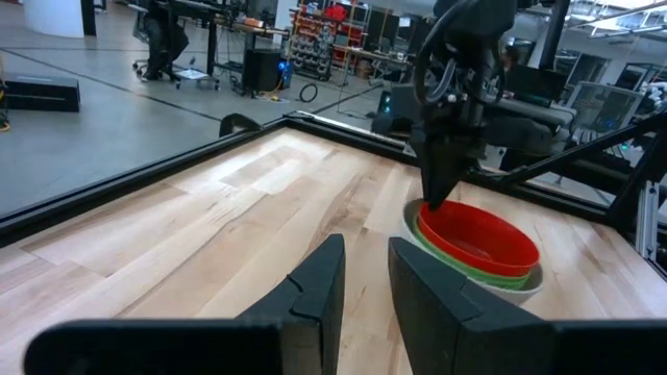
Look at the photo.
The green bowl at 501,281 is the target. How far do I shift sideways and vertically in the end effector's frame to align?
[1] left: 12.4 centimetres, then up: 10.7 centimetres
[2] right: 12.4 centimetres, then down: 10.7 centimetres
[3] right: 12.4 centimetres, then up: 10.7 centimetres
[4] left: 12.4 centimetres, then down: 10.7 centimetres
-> 2
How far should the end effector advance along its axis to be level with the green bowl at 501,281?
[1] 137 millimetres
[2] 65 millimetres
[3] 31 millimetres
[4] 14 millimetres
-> 1
